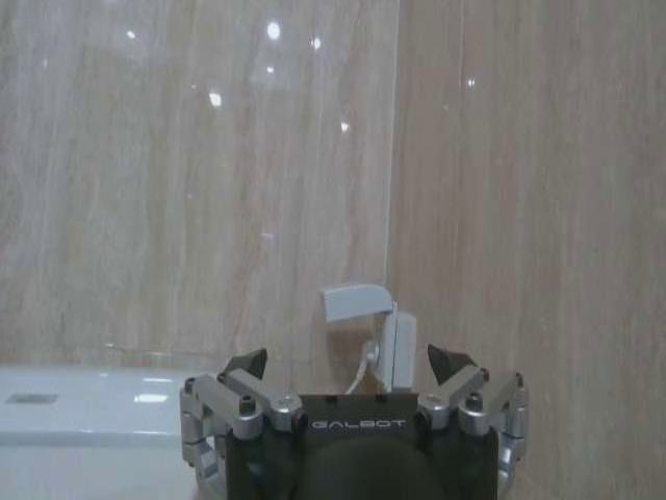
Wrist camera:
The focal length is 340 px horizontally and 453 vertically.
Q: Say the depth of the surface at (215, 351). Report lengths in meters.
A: I'd say 0.557 m.
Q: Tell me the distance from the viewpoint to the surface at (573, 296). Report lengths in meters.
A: It's 0.302 m away.
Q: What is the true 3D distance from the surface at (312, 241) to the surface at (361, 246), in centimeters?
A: Estimated: 9.1 cm.
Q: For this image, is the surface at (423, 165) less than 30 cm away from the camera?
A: No
